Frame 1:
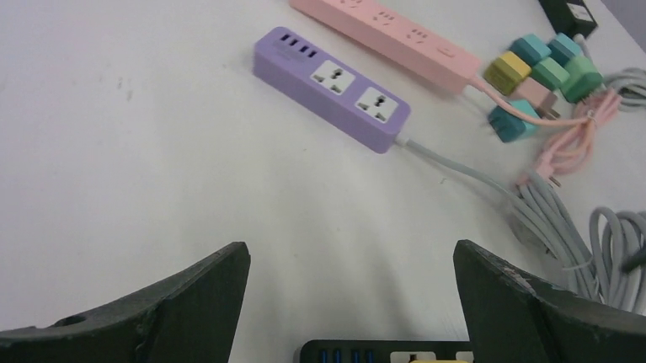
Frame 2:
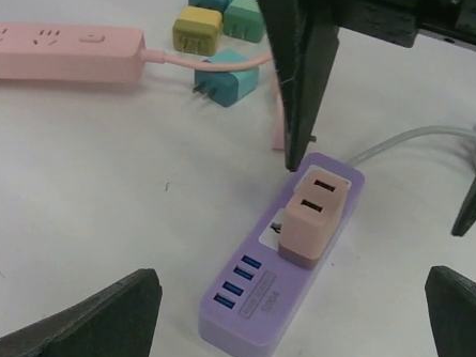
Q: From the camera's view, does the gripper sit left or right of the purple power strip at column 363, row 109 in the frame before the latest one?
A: Left
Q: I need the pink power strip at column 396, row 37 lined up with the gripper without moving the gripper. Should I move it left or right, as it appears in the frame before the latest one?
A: Left
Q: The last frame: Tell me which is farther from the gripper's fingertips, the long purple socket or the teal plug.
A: The teal plug
